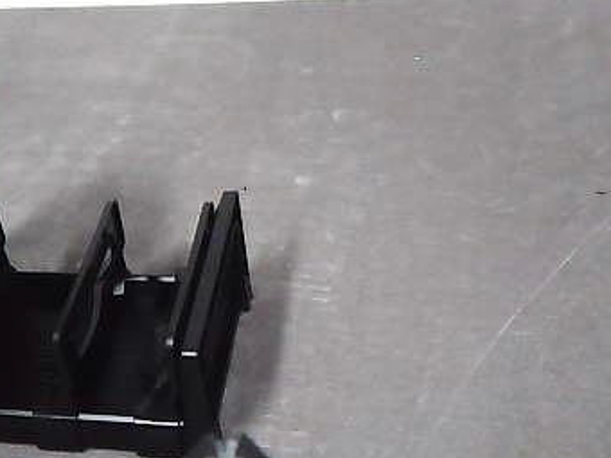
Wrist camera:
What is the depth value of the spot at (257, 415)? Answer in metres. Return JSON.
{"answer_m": 0.406}
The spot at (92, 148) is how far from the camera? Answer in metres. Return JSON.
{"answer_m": 0.605}
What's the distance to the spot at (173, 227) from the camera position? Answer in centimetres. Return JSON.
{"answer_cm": 52.8}
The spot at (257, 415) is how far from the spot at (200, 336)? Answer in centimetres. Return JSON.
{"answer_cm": 8.1}
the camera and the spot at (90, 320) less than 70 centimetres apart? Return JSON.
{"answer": true}
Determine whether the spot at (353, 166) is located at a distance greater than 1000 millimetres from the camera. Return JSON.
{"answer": false}
